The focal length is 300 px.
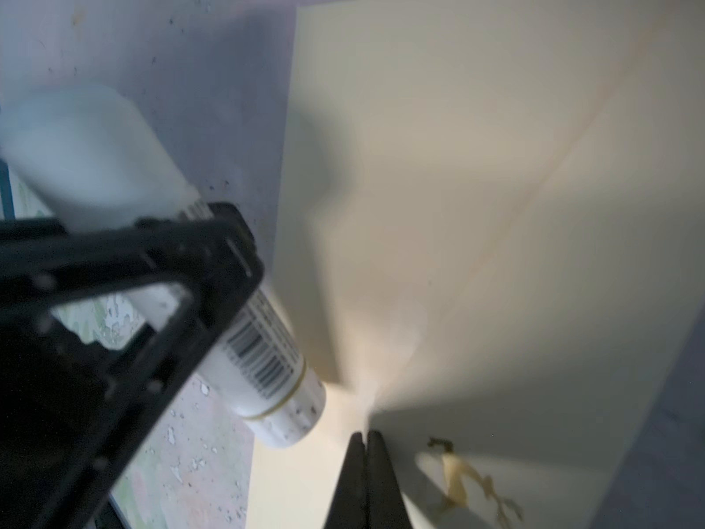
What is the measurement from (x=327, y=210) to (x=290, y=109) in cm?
3.5

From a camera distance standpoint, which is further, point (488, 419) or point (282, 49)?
point (282, 49)

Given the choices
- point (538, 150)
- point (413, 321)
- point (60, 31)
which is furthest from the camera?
point (60, 31)

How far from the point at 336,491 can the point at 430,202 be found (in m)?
0.070

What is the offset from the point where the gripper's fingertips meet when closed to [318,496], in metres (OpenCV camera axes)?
(-0.016, 0.031, 0.022)

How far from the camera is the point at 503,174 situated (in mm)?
67

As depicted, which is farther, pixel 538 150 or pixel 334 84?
pixel 334 84

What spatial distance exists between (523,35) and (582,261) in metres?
0.046

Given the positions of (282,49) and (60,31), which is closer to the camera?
(282,49)

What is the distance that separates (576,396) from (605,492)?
0.020m

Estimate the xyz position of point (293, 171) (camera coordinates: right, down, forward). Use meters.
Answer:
(-0.020, -0.030, 0.105)

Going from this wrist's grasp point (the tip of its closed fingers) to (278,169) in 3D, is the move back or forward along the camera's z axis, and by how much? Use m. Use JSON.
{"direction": "forward", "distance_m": 0.018}

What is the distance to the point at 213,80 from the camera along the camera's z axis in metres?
0.126

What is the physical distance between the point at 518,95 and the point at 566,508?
0.288 feet

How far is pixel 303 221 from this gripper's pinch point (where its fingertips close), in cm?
7.2

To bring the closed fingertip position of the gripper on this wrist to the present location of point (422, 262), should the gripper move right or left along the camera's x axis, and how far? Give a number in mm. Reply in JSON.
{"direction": "right", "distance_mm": 17}

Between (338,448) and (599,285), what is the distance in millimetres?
93

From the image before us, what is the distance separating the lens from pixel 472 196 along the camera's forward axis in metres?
0.071

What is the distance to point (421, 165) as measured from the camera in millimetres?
78

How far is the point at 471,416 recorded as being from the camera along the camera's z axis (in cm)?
7.6

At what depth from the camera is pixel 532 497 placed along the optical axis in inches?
2.72

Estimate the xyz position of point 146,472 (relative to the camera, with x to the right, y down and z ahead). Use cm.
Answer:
(-15.5, 14.7, 22.4)

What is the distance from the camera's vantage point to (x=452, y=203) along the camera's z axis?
0.243 ft

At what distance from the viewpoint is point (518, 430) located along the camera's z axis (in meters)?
0.069

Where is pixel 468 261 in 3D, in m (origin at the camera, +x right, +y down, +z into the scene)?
(0.029, -0.001, 0.073)

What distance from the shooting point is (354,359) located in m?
0.097

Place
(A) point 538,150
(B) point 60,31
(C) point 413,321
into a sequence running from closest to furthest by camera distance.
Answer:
(A) point 538,150
(C) point 413,321
(B) point 60,31
